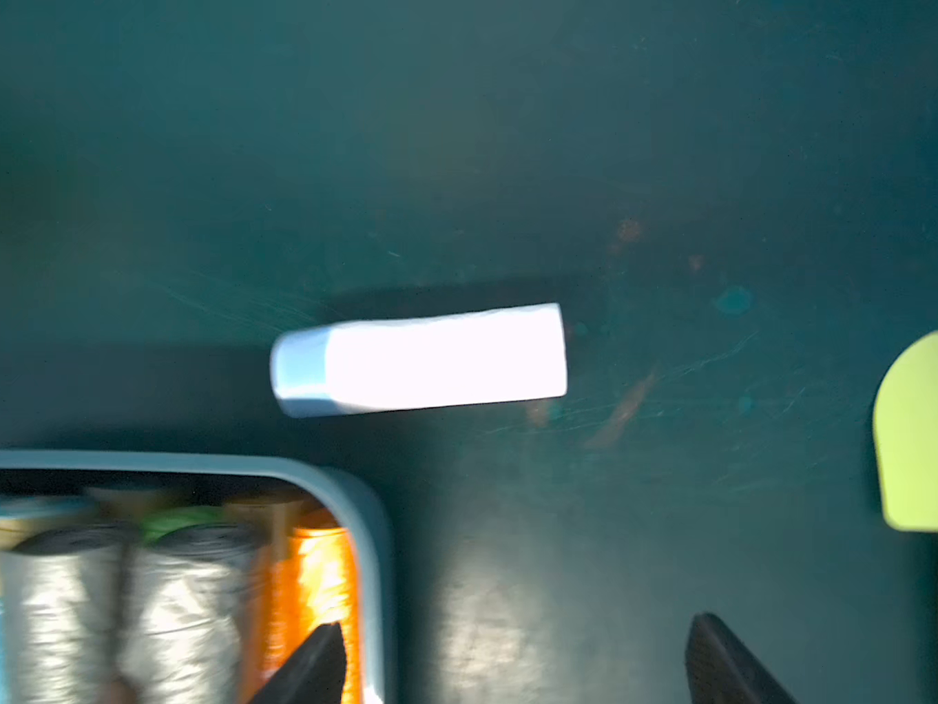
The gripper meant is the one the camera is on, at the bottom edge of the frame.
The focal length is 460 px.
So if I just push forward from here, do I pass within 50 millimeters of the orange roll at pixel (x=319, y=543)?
nope
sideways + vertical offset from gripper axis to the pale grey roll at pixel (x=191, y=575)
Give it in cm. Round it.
left by 13 centimeters / down by 6 centimeters
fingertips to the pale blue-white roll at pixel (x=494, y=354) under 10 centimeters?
nope
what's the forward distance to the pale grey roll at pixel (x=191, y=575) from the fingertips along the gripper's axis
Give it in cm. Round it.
~8 centimeters
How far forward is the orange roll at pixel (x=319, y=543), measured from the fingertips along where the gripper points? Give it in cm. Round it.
~11 centimeters
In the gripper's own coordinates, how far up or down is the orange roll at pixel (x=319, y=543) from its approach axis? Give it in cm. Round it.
down by 7 centimeters
